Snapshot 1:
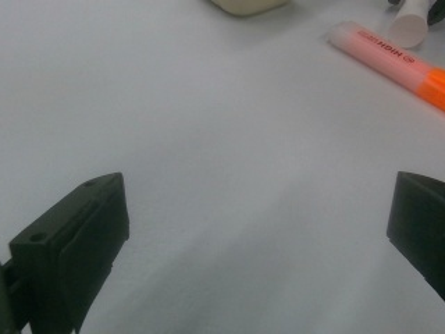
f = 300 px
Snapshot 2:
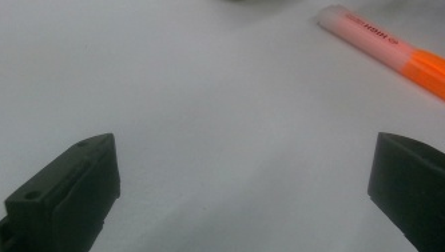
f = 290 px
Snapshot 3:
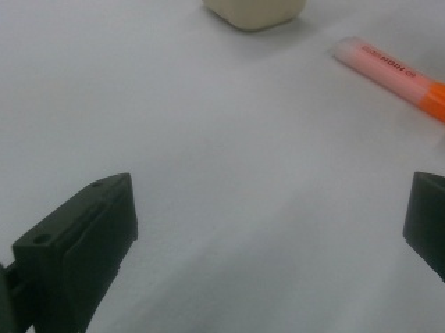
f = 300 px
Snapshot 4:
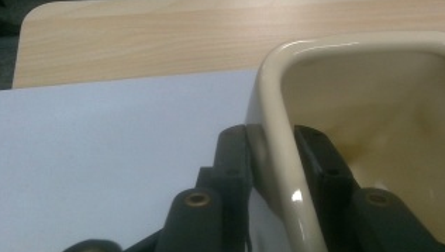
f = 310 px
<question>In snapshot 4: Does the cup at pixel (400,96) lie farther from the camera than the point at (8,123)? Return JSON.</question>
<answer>{"answer": false}</answer>
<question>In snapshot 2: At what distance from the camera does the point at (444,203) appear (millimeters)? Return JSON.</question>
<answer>{"answer_mm": 66}</answer>
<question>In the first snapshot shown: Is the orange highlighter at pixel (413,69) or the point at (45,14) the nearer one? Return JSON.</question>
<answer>{"answer": "orange highlighter at pixel (413,69)"}</answer>
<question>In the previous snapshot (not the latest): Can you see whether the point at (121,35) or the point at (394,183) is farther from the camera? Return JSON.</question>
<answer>{"answer": "point at (121,35)"}</answer>
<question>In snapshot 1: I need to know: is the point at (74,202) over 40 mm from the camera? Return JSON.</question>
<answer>{"answer": true}</answer>
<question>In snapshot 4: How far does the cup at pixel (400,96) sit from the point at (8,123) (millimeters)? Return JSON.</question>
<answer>{"answer_mm": 221}</answer>
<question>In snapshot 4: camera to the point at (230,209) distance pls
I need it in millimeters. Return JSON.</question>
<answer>{"answer_mm": 77}</answer>
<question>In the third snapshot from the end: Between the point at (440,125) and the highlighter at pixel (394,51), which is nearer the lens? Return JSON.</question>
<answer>{"answer": "point at (440,125)"}</answer>
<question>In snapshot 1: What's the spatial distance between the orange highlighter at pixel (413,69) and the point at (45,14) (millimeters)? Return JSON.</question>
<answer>{"answer_mm": 289}</answer>
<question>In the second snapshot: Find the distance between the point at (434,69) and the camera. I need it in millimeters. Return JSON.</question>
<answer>{"answer_mm": 201}</answer>
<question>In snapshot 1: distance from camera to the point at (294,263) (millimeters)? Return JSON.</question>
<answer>{"answer_mm": 134}</answer>
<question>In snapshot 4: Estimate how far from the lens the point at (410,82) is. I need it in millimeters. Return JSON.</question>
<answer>{"answer_mm": 121}</answer>
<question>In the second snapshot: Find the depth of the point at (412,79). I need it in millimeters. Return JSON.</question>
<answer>{"answer_mm": 212}</answer>
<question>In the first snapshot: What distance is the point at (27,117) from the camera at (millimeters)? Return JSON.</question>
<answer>{"answer_mm": 182}</answer>
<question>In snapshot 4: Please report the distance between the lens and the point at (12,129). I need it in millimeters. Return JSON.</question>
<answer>{"answer_mm": 194}</answer>
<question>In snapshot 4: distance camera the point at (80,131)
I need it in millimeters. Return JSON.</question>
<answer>{"answer_mm": 195}</answer>
